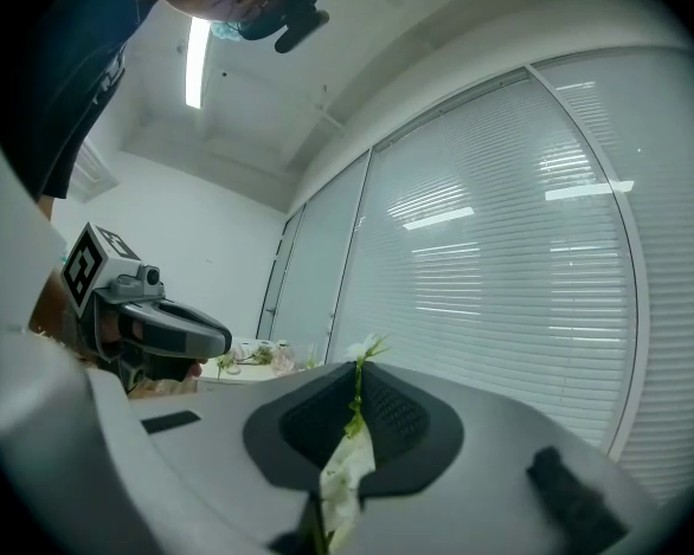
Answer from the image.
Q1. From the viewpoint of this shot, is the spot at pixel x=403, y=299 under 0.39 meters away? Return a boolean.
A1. false

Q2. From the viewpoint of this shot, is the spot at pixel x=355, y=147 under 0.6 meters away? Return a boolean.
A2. false

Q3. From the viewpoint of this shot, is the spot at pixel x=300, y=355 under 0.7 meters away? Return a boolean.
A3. false

